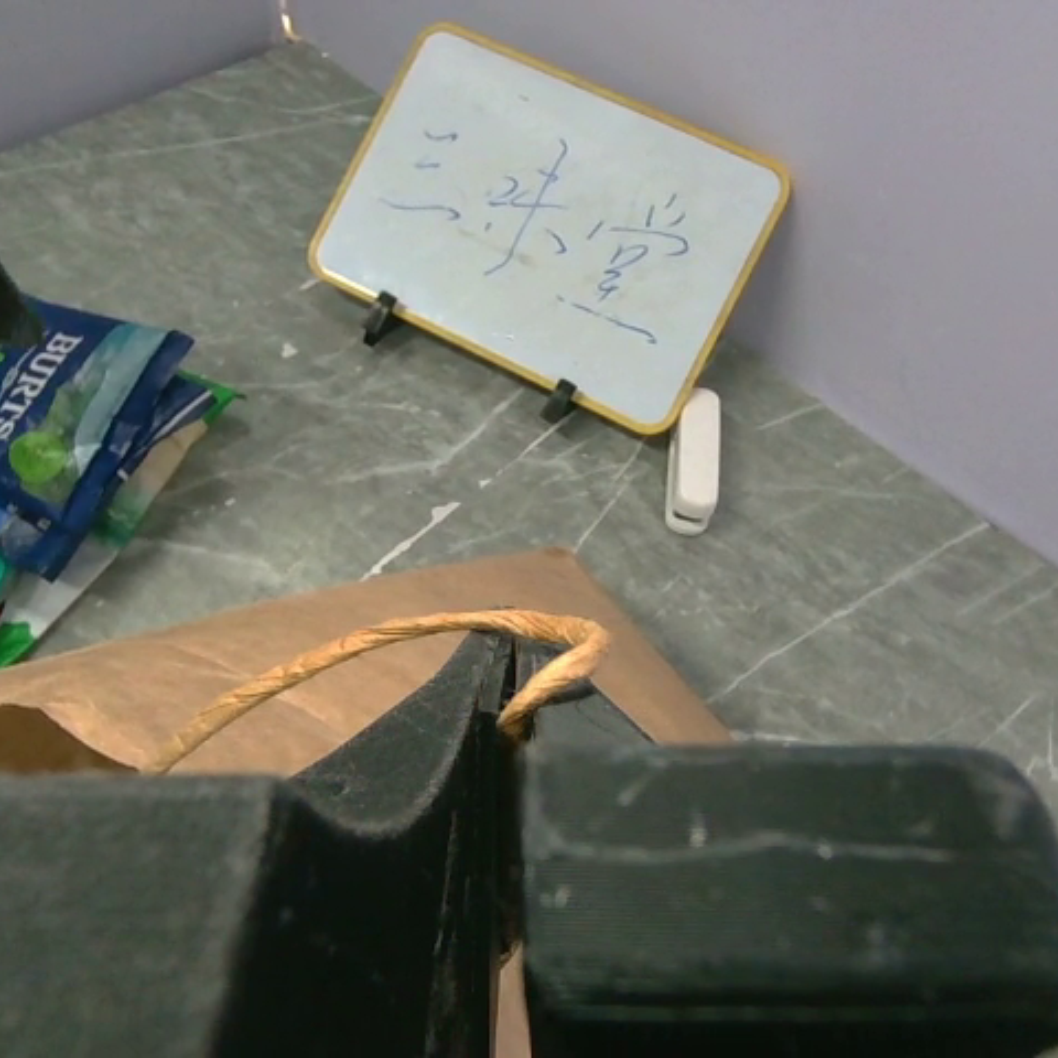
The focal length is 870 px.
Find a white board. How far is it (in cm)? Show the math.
Location: (576, 236)
Opposite edges: (368, 132), (730, 309)
Size in pixels = √((730 − 368)² + (309 − 132)²) = 403 px
Physical size ≈ 29.8 cm
Distance from the camera = focal length × physical size / size in pixels = 870 × 29.8 / 403 = 64.3 cm
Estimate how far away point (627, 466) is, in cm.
61.4
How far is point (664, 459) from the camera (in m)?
0.621
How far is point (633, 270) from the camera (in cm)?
60.8
